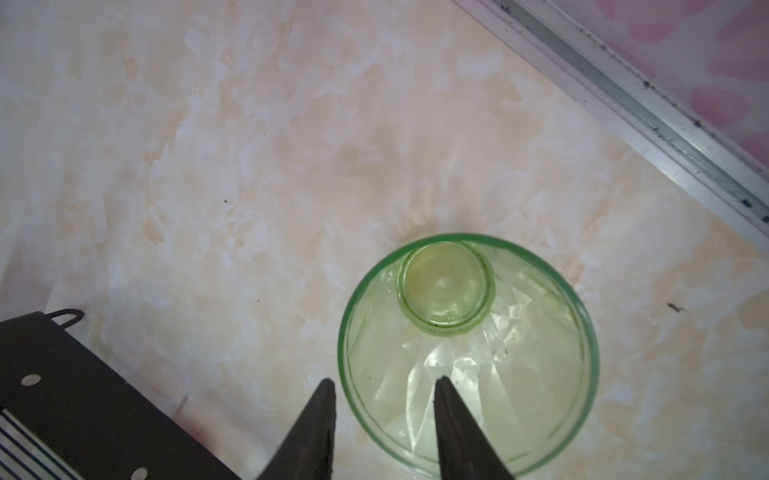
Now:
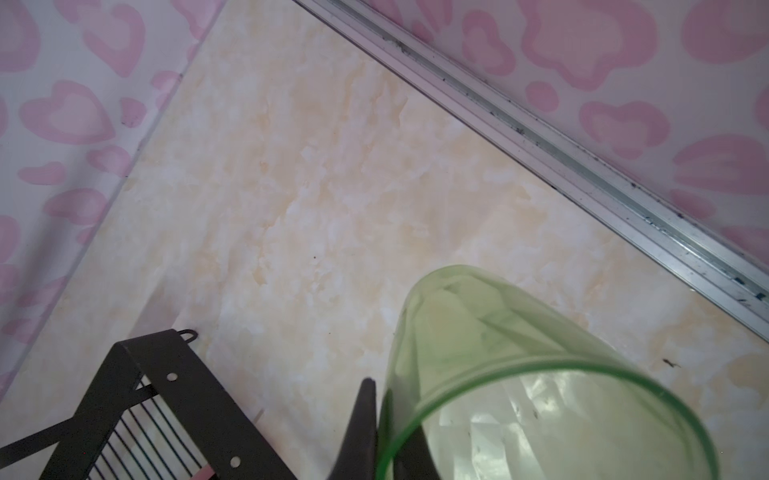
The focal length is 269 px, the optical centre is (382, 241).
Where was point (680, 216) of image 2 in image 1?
[697, 124]
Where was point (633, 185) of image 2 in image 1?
[646, 84]
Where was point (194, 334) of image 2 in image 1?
[77, 314]
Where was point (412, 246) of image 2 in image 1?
[359, 177]
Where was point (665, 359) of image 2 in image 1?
[669, 303]
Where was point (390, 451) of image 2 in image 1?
on the gripper
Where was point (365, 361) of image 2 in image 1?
[308, 331]
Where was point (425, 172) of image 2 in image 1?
[373, 65]
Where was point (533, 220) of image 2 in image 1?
[523, 132]
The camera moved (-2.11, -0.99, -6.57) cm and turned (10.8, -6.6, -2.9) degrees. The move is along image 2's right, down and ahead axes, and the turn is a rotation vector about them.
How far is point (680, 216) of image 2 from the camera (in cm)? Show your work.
In image 1: (697, 124)
Lens distortion: small
Without the rotation = (697, 124) rotated by (-10.8, 6.6, 2.9) degrees = (763, 185)
Shift in x = 763 - 680 = 83 px
Pixels from centre = 763 - 382 = 381 px
Depth = (focal length · move right - pixels from centre · move ahead) / shift = (269 · (-2.11) - 381 · (-6.57)) / 83 = (-567.59 - (-2503.17)) / 83 = 1935.58 / 83 = 23.3 cm
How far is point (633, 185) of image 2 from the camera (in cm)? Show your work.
In image 1: (646, 84)
Lens distortion: small, but non-square pixels can throw off triangulation
Depth by eye ≈ 24.2 cm
